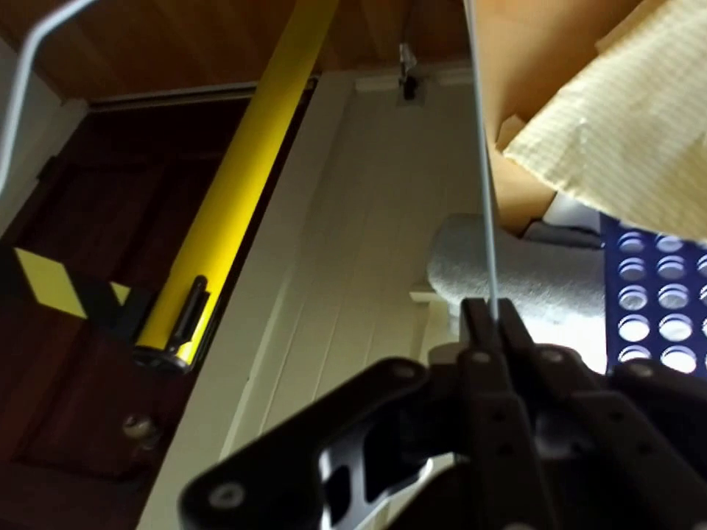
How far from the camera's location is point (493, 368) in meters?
0.121

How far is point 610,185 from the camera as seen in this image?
55.0cm

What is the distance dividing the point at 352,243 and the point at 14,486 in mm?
861

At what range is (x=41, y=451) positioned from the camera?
1.189 m

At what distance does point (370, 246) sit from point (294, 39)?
46.8 centimetres

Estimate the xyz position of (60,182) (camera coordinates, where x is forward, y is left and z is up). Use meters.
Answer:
(1.776, 0.920, 0.259)

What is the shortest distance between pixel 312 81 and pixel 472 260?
1045 millimetres

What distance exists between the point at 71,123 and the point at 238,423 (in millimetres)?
1438

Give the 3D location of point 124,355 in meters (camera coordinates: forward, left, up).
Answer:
(1.263, 0.517, -0.205)

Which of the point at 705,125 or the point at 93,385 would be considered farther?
the point at 93,385

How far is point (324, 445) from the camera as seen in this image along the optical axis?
0.318 feet

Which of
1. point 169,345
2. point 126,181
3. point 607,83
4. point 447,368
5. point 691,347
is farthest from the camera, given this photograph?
point 126,181

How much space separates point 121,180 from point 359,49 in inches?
32.11

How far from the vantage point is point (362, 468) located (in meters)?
0.107

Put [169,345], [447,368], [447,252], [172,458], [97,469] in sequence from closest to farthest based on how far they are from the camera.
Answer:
[447,368] < [169,345] < [447,252] < [172,458] < [97,469]

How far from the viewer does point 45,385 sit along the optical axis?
128.8cm

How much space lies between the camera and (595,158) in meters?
0.538

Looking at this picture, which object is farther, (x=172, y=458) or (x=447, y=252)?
(x=172, y=458)

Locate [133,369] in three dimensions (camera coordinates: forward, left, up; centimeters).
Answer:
(123.0, 48.3, -23.1)

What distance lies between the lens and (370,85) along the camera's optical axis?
152.5 centimetres

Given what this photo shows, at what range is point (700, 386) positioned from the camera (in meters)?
0.109

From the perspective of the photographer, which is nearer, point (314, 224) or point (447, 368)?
point (447, 368)

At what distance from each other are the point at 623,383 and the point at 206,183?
1535mm
